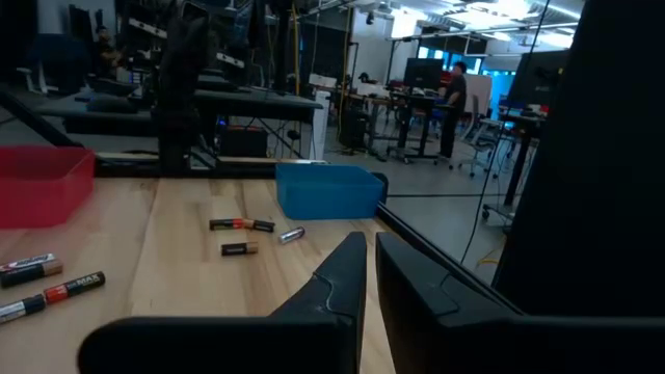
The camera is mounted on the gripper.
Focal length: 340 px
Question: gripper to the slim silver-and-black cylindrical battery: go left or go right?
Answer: In this image, the slim silver-and-black cylindrical battery sits on the gripper's left.

